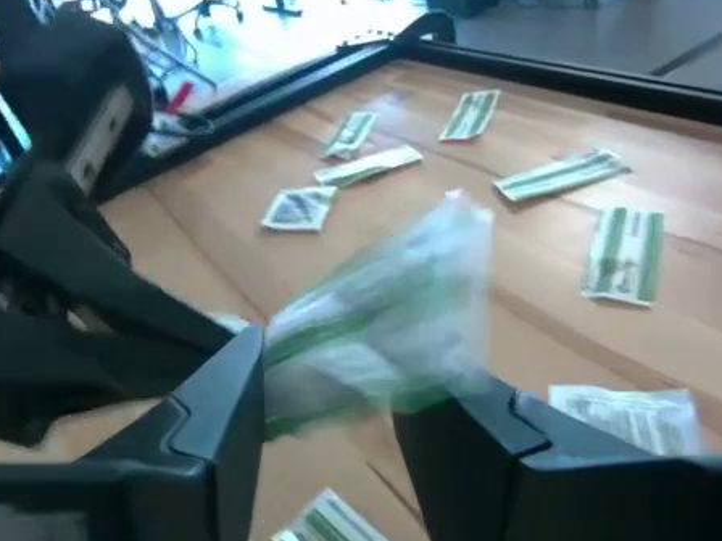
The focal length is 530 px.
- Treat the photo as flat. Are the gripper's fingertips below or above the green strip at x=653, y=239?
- below
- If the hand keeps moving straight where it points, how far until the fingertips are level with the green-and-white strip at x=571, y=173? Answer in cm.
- around 28.3 cm
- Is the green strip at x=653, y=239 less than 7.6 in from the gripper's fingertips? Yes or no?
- no
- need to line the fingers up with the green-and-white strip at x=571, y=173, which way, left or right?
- right
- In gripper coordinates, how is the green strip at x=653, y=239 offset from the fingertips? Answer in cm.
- right by 20.6 cm; down by 3.8 cm; forward by 19.9 cm
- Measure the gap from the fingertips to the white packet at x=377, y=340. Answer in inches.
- around 0.9 in
